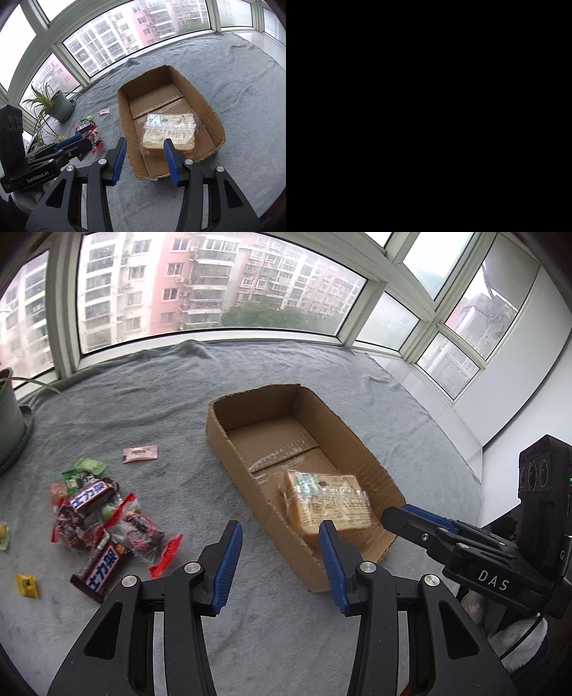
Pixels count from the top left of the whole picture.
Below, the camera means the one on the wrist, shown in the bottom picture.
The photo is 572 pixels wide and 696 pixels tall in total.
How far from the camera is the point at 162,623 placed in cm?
15.2

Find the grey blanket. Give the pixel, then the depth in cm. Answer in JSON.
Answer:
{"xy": [272, 642], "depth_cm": 17.6}

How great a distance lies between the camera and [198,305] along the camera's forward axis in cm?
37.7

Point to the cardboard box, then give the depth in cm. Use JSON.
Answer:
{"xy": [234, 449], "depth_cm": 22.0}

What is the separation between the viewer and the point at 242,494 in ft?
0.836

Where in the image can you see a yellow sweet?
(27,585)

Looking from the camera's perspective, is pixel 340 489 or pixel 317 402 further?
pixel 317 402

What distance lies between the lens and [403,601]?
61 mm

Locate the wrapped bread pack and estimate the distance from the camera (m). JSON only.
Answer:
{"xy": [327, 503], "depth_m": 0.242}

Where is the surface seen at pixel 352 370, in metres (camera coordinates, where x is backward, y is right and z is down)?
(-0.623, 0.224, -0.314)

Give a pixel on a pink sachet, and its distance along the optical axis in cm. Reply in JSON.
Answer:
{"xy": [140, 453], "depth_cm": 24.4}

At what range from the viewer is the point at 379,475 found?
0.965 ft

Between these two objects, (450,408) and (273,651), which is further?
(450,408)

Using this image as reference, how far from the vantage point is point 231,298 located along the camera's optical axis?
41.1 cm

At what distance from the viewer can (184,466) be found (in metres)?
0.261

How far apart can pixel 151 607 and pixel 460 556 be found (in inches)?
5.65

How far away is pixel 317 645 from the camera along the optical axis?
185 millimetres

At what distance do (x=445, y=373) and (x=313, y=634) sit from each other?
4.966 ft

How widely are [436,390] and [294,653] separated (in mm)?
1465

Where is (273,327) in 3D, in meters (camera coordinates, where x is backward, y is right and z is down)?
(-0.563, -0.025, -0.428)

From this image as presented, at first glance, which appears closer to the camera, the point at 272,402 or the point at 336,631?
the point at 336,631

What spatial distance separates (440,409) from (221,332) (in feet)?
4.251
